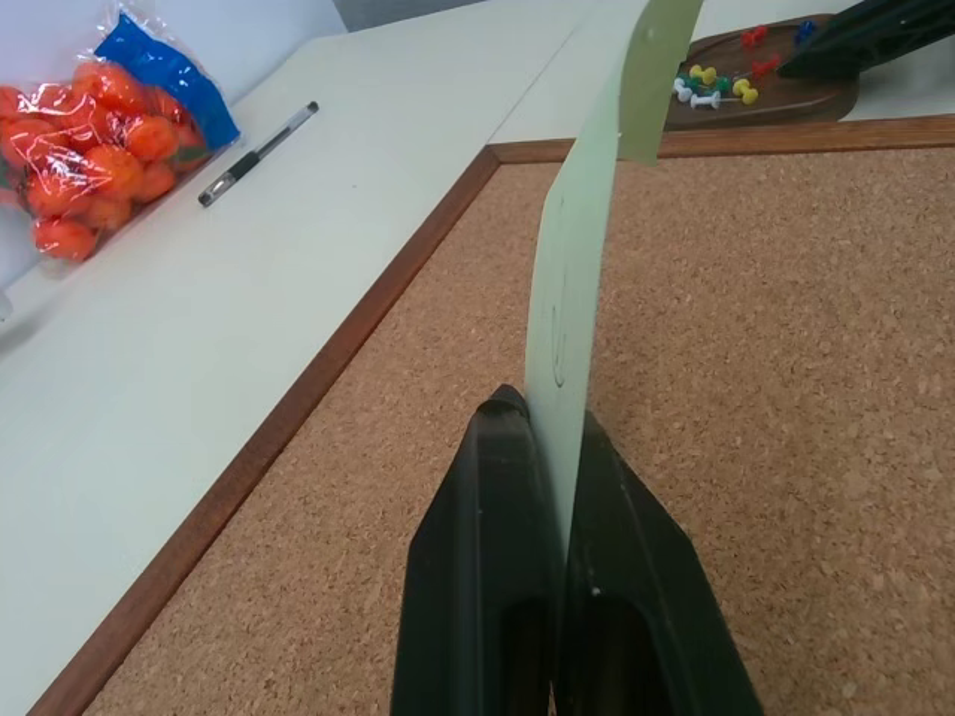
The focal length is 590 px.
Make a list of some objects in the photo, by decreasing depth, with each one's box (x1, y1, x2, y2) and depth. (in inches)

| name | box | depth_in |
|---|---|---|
| black pen | [198, 101, 319, 207] | 19.0 |
| bag of orange fruit | [0, 10, 239, 261] | 19.0 |
| brown wooden tray | [666, 13, 858, 131] | 10.6 |
| cork board | [87, 149, 955, 716] | 7.0 |

